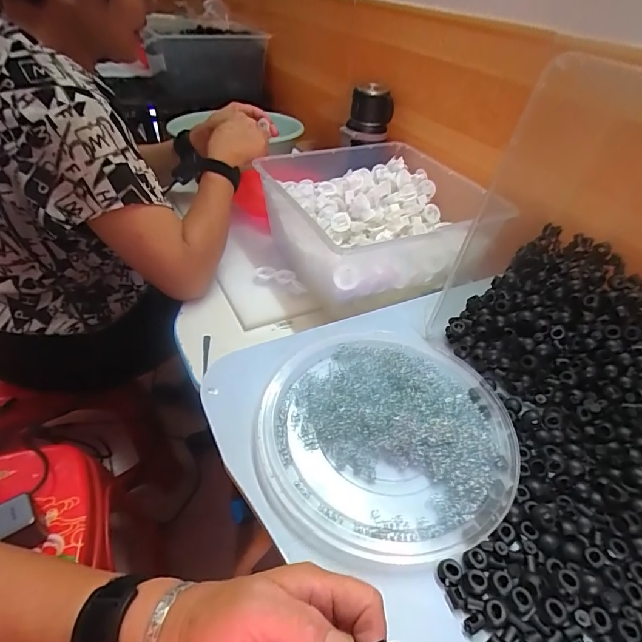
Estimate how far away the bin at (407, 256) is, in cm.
67.9
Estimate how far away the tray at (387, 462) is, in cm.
39.1
